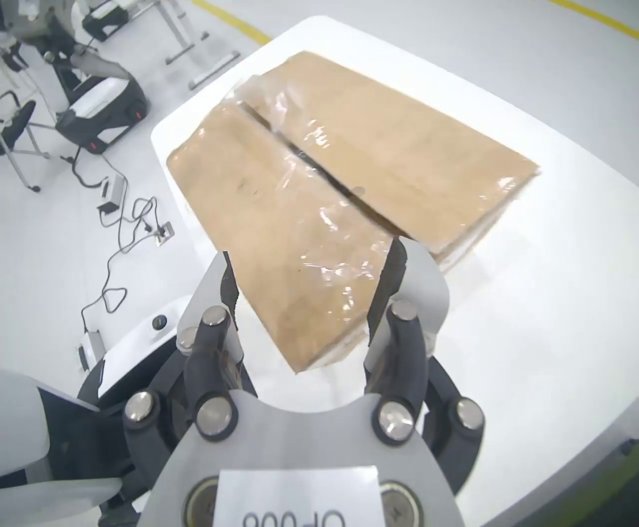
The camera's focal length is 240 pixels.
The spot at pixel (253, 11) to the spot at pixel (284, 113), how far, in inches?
Around 108.7 inches
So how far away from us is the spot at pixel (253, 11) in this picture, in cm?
Around 204.1 centimeters
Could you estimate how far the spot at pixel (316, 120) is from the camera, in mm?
Around 243 millimeters
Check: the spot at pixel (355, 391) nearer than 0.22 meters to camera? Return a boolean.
False
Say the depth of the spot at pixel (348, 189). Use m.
Around 0.201 meters
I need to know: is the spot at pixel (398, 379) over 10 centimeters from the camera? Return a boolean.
False
